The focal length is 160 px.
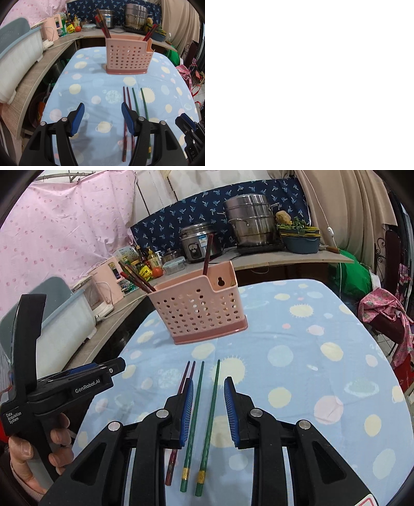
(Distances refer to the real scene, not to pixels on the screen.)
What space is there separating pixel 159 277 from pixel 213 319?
2.540 ft

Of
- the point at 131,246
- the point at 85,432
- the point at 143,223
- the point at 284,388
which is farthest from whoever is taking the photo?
the point at 131,246

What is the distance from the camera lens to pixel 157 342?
1.406 feet

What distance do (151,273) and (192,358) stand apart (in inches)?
36.23

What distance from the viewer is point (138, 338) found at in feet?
1.612

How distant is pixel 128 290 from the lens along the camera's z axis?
0.867 metres

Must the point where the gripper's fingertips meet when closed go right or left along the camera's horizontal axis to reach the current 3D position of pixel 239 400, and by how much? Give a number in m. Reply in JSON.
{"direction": "right", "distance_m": 0.018}

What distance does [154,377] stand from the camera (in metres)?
0.327

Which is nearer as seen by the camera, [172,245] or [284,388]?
[284,388]

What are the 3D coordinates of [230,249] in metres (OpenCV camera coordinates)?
(0.167, -0.697, 1.039)

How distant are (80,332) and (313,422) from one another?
0.652 meters

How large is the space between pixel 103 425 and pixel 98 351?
0.247 metres

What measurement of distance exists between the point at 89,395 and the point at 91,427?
0.865ft

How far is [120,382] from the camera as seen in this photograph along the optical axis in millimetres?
350

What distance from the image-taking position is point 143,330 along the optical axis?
1.706ft

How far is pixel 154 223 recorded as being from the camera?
0.984m

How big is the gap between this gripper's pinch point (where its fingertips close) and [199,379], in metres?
0.158

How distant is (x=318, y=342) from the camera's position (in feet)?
0.820

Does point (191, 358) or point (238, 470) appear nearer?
point (238, 470)

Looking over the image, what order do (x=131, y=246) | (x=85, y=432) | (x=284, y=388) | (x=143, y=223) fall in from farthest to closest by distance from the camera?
(x=131, y=246) > (x=143, y=223) > (x=85, y=432) > (x=284, y=388)

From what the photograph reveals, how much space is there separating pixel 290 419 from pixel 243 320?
0.227 meters

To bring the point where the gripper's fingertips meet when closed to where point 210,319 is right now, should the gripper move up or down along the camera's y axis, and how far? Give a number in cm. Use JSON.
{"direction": "up", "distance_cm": 8.7}

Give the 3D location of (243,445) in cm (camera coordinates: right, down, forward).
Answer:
(1.7, 4.9, 6.4)

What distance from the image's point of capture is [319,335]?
25.9cm

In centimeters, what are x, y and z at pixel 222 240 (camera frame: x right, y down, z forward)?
(11.1, -81.3, 107.8)

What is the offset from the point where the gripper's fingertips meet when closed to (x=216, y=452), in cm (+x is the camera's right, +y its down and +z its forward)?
(1.0, 10.8, 4.8)

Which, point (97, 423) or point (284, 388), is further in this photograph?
point (97, 423)
